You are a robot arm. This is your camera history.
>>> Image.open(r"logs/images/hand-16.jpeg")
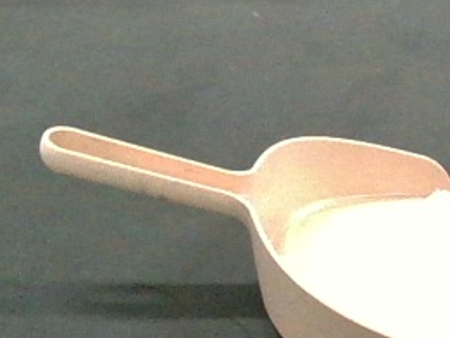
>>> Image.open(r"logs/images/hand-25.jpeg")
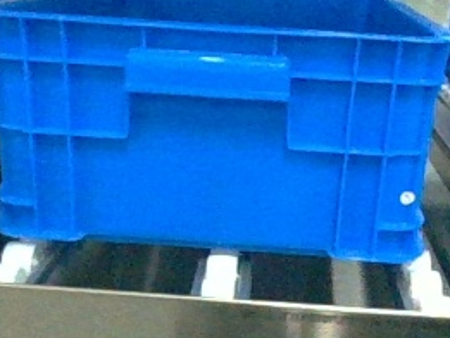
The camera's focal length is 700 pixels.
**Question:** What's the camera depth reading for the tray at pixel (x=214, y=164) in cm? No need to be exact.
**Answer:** It's roughly 47 centimetres from the lens.

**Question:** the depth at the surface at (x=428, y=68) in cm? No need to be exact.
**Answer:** I'd estimate 44 centimetres.

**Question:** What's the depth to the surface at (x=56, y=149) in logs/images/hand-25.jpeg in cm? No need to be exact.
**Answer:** Approximately 49 centimetres.

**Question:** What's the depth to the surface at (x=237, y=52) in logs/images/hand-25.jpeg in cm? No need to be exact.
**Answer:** Looks like 45 centimetres.

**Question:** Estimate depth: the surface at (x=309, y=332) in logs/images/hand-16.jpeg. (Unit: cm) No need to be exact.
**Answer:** I'd say 37 centimetres.

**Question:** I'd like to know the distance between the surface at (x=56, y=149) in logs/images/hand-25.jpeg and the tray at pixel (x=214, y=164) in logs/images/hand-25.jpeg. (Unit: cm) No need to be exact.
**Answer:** Around 11 centimetres, point to point.

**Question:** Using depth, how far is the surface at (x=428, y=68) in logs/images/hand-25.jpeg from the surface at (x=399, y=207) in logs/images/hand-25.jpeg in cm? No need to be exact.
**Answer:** Somewhere around 10 centimetres.

